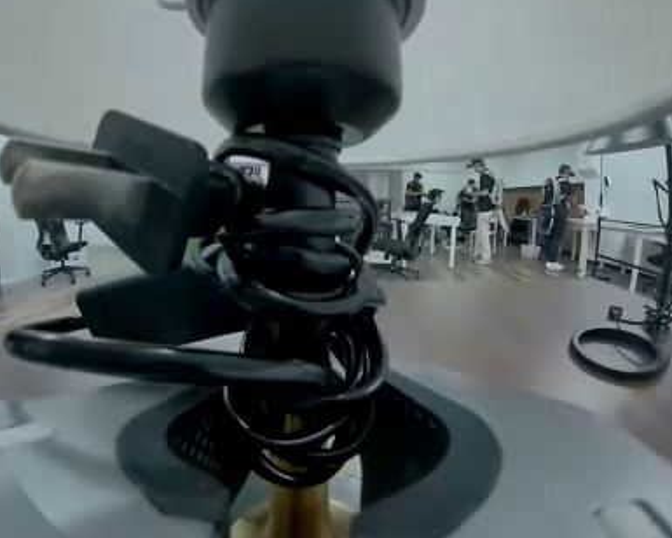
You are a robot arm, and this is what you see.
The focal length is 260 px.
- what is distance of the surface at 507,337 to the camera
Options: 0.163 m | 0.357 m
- 0.357 m
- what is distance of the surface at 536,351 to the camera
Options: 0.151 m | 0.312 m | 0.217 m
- 0.312 m
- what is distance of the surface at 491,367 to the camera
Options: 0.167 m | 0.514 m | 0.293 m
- 0.293 m
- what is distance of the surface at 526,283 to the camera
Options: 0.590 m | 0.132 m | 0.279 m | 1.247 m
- 0.590 m
